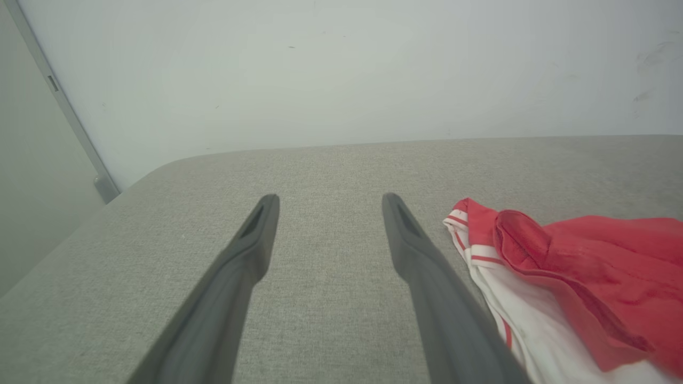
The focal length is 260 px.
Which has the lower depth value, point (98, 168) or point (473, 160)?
point (473, 160)
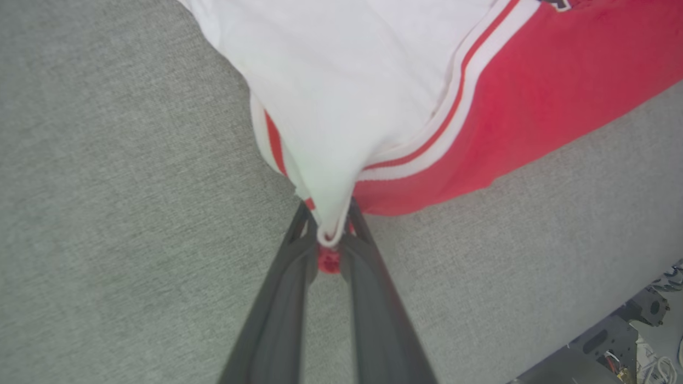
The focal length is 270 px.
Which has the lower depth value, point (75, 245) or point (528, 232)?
point (75, 245)
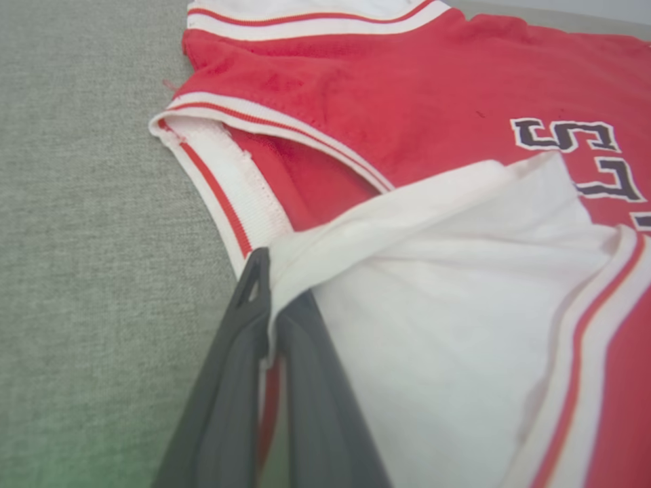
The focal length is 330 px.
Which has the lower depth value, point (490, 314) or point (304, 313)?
point (304, 313)
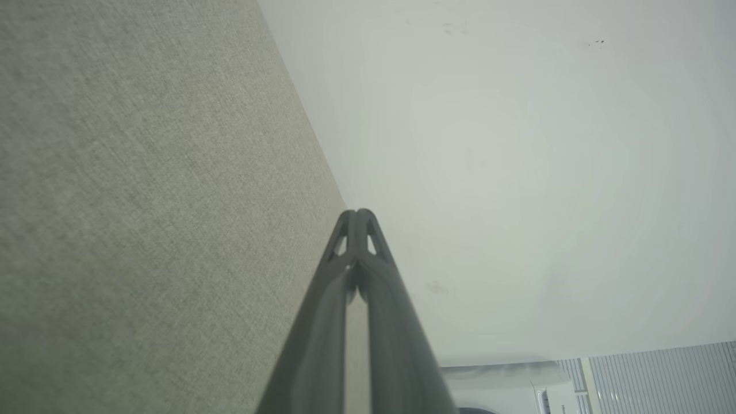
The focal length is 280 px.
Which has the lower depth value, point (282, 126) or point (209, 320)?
point (209, 320)
